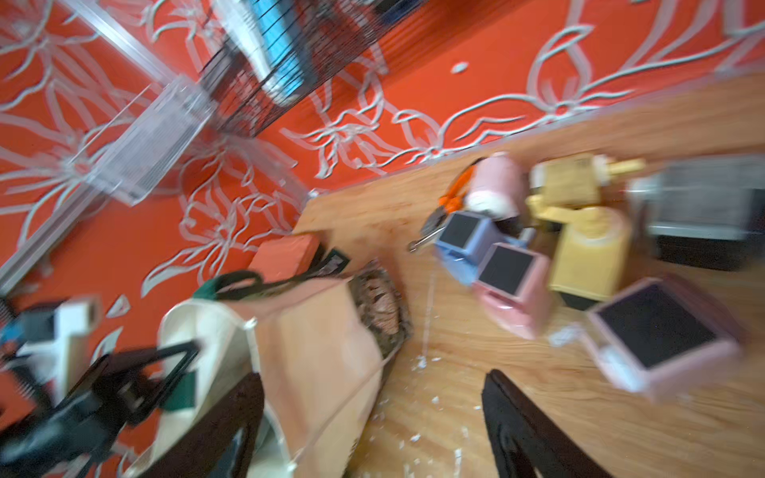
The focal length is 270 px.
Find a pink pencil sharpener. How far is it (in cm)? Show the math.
Pixel: (511, 291)
Opposite edges: (477, 276), (550, 302)
Size in pixels = √((550 − 477)² + (302 − 276)²) = 77 px
Actual size ≈ 7.6 cm
Distance from the camera = focal length × actual size / size in pixels = 270 × 7.6 / 77 = 26.6 cm
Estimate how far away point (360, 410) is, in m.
0.301
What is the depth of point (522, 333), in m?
0.283
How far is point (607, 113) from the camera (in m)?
0.387
